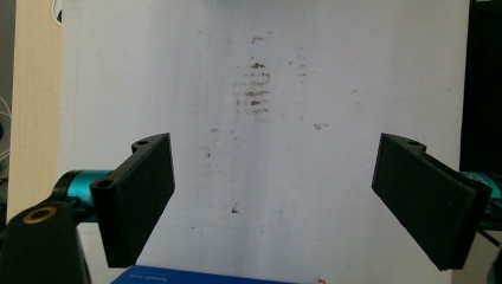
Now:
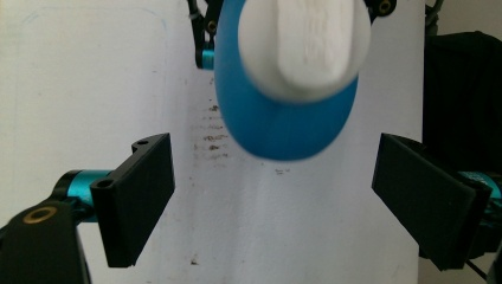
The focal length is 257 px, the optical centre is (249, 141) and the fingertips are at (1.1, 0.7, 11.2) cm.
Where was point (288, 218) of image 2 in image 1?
[325, 171]
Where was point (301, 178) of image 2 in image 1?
[339, 132]
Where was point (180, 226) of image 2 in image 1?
[222, 176]
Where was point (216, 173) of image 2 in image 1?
[256, 127]
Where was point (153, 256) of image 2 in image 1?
[197, 203]
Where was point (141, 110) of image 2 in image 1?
[187, 68]
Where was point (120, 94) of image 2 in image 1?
[168, 53]
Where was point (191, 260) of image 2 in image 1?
[231, 209]
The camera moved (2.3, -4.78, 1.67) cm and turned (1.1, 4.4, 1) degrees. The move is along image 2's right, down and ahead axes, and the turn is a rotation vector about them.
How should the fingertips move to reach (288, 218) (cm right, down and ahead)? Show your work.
In image 1: (325, 171)
Lens distortion: small
Without the rotation = (325, 171) rotated by (-1.1, -4.4, -1) degrees = (305, 174)
Parallax in y = 174 - 218 = -44 px
Pixels from centre = 174 - 141 = 33 px
Depth = (focal length · move down - pixels from centre · move ahead) / parallax = (257 · (-4.78) - 33 · 1.67) / (-44) = (-1228.46 - 55.11) / (-44) = -1283.57 / (-44) = 29.2 cm
Right of the camera = (x - centre x) · depth / focal length = (288 - 249) · 29.2 / 257 = 4.4 cm
Down from the camera = (y - centre y) · depth / focal length = (218 - 141) · 29.2 / 257 = 8.7 cm
From the fingertips = (right, down, depth) - fingertips = (4.4, 8.7, 29.2) - (1.1, 0.7, 11.2) = (3.3, 8.0, 18.0) cm
Is that point where the fingertips would close? no
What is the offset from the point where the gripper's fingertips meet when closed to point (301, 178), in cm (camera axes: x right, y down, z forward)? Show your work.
In image 1: (339, 132)
Lens distortion: small
Without the rotation = (339, 132) rotated by (-1.1, -4.4, -1) degrees = (317, 136)
Parallax in y = 136 - 178 = -42 px
Pixels from centre = 136 - 141 = -5 px
Depth = (focal length · move down - pixels from centre · move ahead) / parallax = (257 · (-4.78) - (-5) · 1.67) / (-42) = (-1228.46 - (-8.35)) / (-42) = -1220.11 / (-42) = 29.1 cm
Right of the camera = (x - centre x) · depth / focal length = (301 - 249) · 29.1 / 257 = 5.9 cm
Down from the camera = (y - centre y) · depth / focal length = (178 - 141) · 29.1 / 257 = 4.2 cm
From the fingertips = (right, down, depth) - fingertips = (5.9, 4.2, 29.1) - (1.1, 0.7, 11.2) = (4.8, 3.5, 17.9) cm
Is that point where the fingertips would close? no
